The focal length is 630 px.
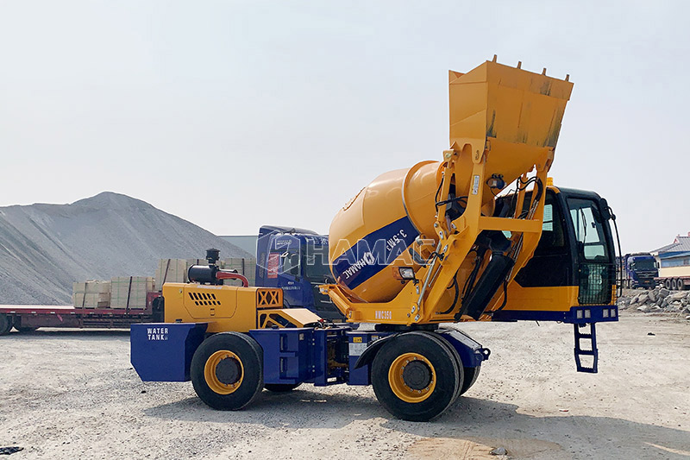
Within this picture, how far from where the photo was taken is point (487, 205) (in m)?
8.61

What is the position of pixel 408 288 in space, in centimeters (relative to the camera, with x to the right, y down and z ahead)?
(87, 80, 862)

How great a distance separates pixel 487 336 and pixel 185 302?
41.7ft

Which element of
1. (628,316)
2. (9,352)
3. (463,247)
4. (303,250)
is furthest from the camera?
(628,316)

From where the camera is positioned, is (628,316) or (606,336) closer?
(606,336)

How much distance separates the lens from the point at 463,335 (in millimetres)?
9539

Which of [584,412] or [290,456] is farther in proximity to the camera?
[584,412]

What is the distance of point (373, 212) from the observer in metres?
9.12

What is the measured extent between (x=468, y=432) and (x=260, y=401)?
3.63 metres

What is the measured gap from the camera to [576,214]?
8.62 meters

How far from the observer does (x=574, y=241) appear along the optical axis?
8367 millimetres

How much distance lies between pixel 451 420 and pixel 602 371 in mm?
5699

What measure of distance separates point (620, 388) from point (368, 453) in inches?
238

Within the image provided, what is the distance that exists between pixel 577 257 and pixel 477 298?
55.7 inches

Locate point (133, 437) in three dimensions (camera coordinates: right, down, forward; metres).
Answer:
(-2.52, 2.46, 7.50)

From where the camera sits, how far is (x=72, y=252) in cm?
5659

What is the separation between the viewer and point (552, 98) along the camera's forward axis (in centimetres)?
818

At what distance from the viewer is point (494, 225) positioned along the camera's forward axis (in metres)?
7.95

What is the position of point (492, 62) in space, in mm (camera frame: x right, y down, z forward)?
(1789, -2023, 7633)

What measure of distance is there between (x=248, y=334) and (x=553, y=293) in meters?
4.47

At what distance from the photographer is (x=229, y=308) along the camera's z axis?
9906 mm

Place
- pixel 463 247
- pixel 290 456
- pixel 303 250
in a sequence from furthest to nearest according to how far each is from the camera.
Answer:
pixel 303 250, pixel 463 247, pixel 290 456

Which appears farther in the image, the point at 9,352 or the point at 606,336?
the point at 606,336
